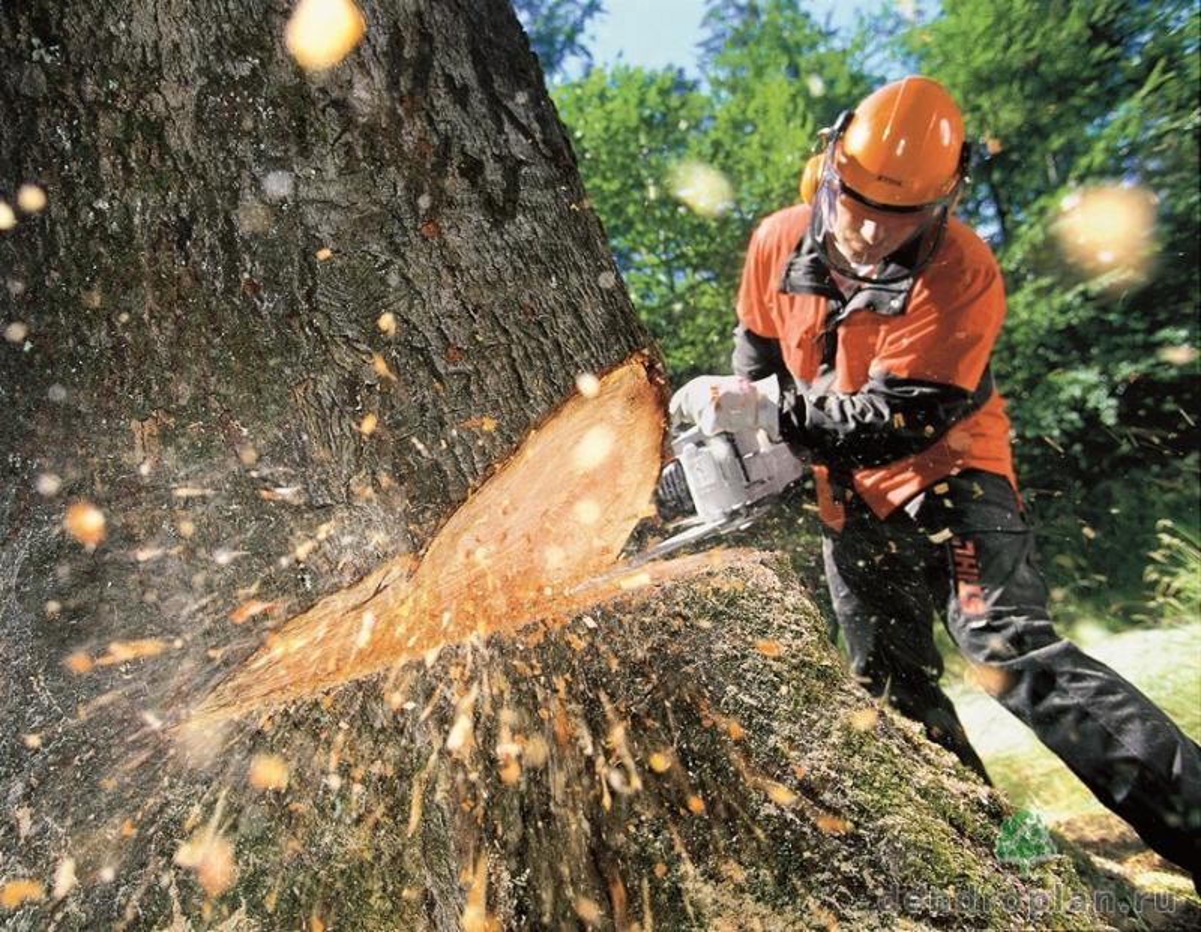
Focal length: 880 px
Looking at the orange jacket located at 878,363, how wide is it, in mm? 577
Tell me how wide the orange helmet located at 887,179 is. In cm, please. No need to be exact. 21
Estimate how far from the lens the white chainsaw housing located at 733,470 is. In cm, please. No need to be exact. 154
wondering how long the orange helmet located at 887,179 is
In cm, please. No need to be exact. 33
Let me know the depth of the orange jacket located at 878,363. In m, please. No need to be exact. 1.39
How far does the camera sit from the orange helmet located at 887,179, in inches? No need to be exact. 53
